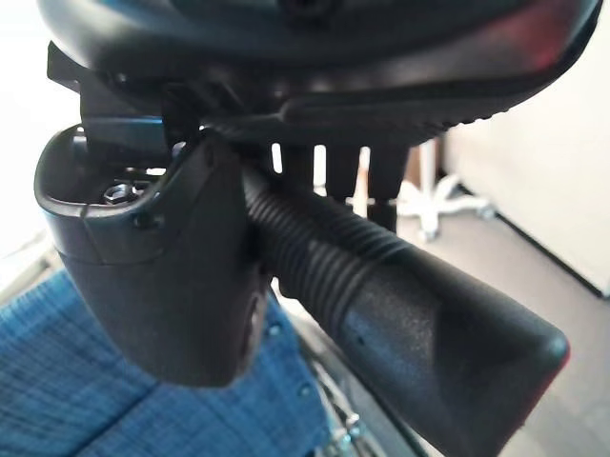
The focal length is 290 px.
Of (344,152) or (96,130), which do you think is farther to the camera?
(344,152)

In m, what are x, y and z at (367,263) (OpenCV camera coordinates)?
(0.015, 0.006, 0.066)

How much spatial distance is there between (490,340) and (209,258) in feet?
0.198

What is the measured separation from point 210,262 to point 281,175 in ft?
0.143

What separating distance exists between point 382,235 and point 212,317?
49 millimetres

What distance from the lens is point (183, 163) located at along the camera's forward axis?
0.194 ft

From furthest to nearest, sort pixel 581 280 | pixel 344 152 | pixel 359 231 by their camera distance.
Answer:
1. pixel 581 280
2. pixel 344 152
3. pixel 359 231

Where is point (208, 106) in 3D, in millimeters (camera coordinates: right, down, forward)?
(-20, -28, 62)

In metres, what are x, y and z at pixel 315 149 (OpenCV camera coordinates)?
(0.005, -0.034, 0.110)

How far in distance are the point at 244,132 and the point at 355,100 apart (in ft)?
0.109

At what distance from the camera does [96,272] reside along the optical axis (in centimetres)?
6.1

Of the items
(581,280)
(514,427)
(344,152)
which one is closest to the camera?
(514,427)

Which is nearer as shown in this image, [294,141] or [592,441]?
[294,141]

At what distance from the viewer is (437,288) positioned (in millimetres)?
60

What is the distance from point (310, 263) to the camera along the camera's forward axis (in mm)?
72

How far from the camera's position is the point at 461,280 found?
2.46 inches

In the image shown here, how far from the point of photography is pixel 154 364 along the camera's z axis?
0.075m

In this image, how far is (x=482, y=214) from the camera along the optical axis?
1184mm

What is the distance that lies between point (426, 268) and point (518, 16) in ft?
0.150

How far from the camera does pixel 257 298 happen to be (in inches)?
3.47

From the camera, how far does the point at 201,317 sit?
0.073 m
